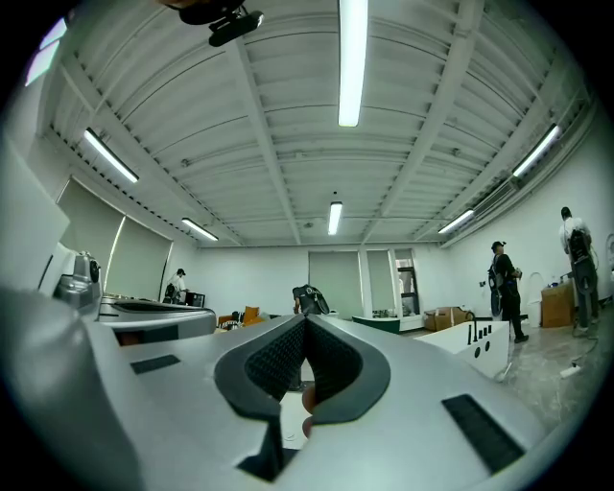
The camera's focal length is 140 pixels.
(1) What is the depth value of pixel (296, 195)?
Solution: ~253.9 cm
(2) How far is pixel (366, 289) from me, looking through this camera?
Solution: ~393.9 cm
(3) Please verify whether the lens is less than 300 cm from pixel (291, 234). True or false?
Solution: false
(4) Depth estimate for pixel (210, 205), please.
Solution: ~270.4 cm
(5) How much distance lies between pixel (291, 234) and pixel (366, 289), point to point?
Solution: ~268.4 cm
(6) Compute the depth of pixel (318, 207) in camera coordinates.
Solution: ~288.9 cm
